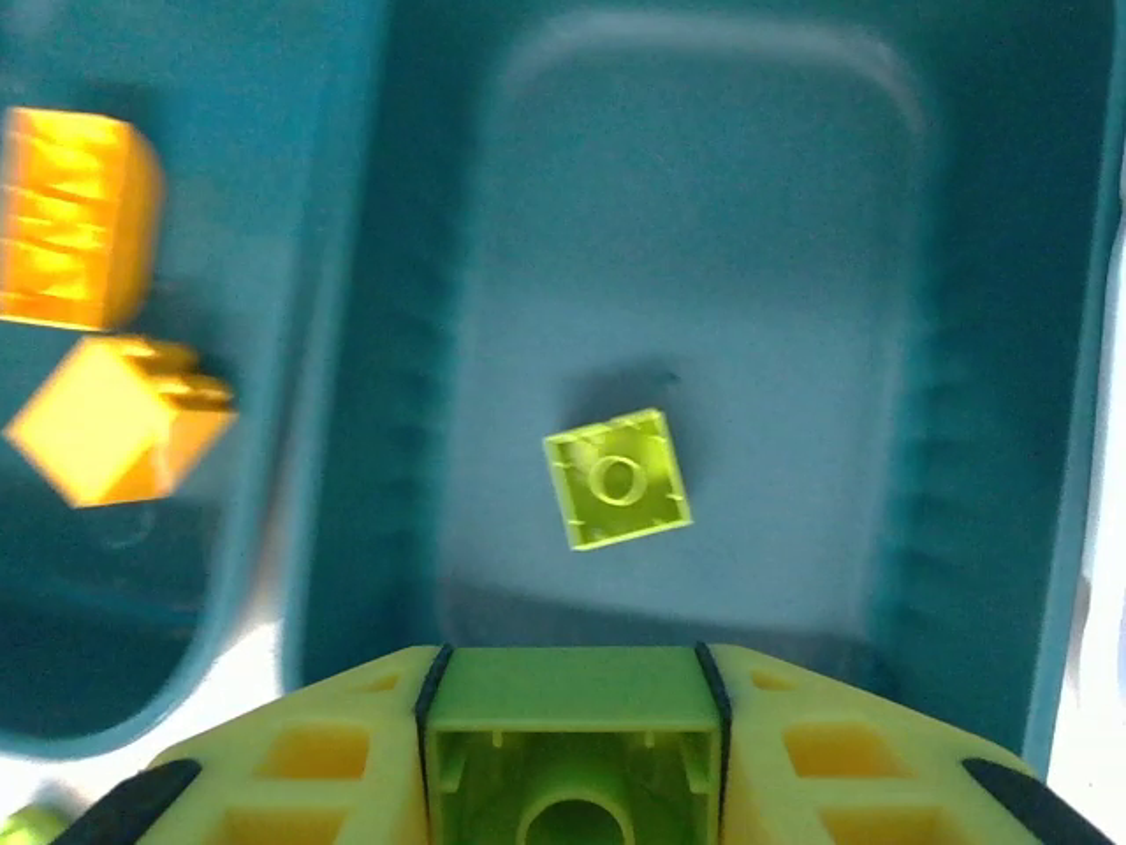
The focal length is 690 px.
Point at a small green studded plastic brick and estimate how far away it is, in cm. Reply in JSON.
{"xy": [616, 474], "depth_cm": 18.8}
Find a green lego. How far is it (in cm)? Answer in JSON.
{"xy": [560, 747], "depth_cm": 7.6}
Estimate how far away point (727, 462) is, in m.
0.205
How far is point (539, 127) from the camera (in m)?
0.212
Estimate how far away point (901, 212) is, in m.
0.200
